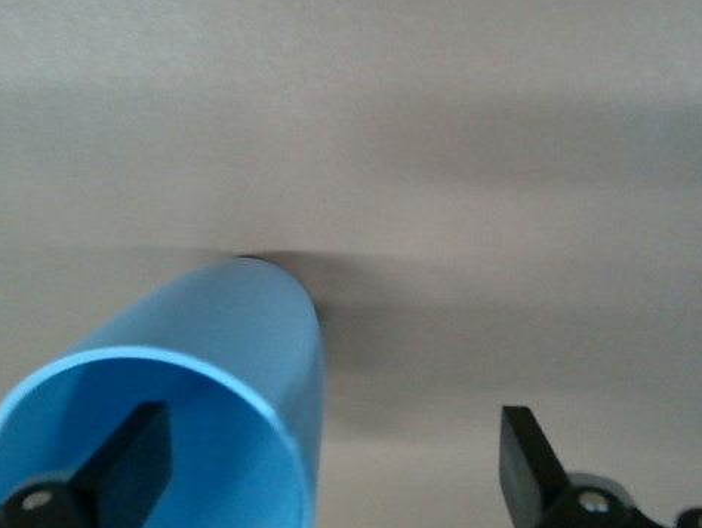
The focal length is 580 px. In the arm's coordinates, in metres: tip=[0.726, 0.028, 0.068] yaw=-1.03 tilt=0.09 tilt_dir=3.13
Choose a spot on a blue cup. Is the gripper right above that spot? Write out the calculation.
Blue cup: at (221, 346)
Where the gripper would land: (340, 420)
Error right in the image ≈ -0.024 m
Error up in the image ≈ 0.034 m
Image right, in the arm's axes = (cos(yaw), sin(yaw)) = (cos(-1.03), sin(-1.03)) = (0.515, -0.857)
Image up, in the arm's axes = (-sin(yaw), cos(yaw)) = (0.857, 0.515)
Move = error right · image right + error up · image up = -0.024 · (0.515, -0.857) + 0.034 · (0.857, 0.515) = (0.017, 0.038) m
Target = tip + move = (0.726, 0.028) + (0.017, 0.038) = (0.743, 0.066) m
Distance to move = √(0.017² + 0.038²) = 0.042 m
Lined up (within 0.02 m)? 0.042 ≥ 0.02, so no
